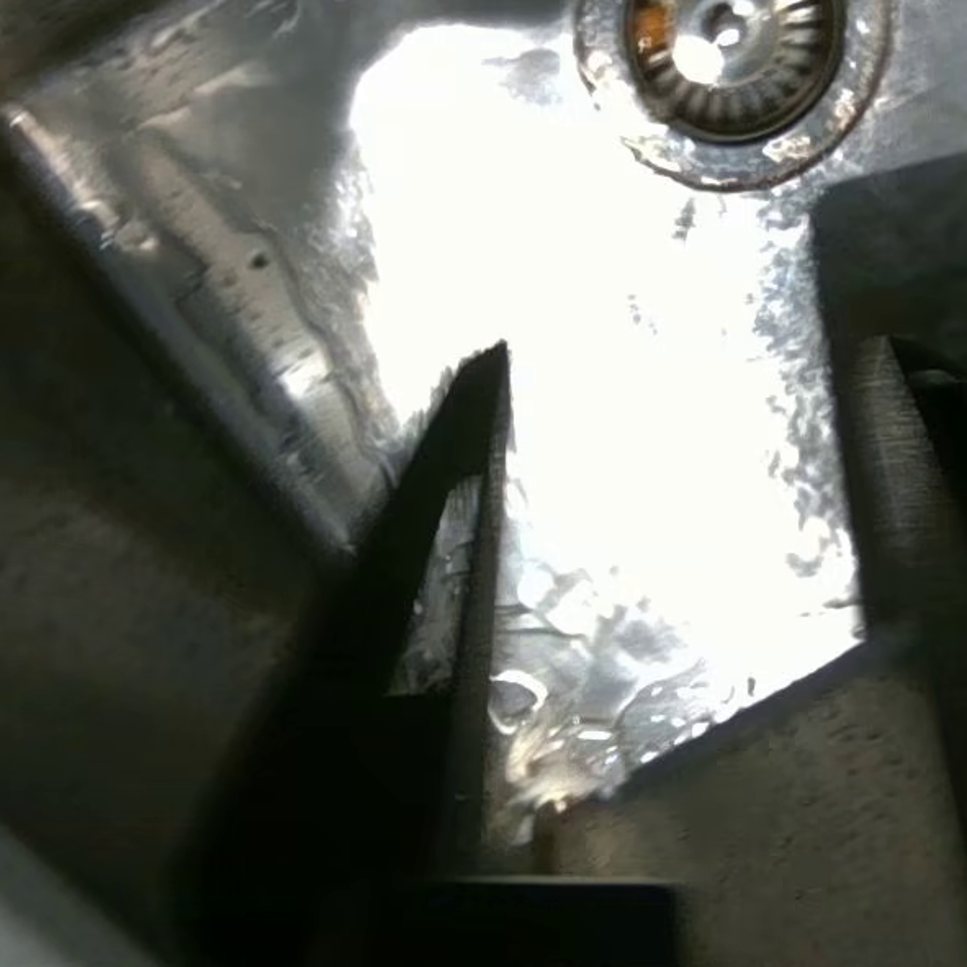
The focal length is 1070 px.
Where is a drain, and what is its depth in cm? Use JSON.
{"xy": [732, 15], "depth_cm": 37.9}
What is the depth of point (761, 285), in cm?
41.5
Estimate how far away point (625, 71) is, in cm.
38.1
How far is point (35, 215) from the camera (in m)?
0.355
